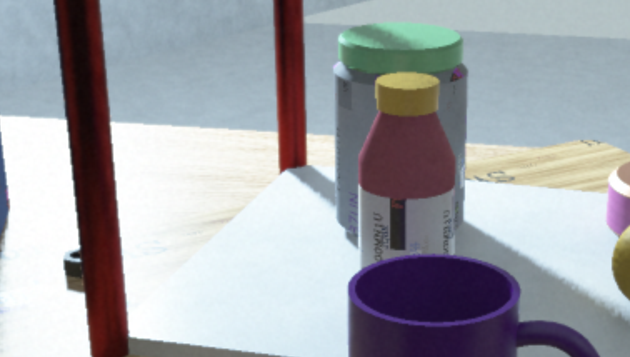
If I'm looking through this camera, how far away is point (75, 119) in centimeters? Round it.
59 centimeters
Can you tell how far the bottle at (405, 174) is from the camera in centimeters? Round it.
59 centimeters
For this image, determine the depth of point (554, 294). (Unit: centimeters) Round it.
67 centimeters
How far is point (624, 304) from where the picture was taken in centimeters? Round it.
65 centimeters
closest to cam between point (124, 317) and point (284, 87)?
point (124, 317)
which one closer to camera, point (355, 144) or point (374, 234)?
point (374, 234)
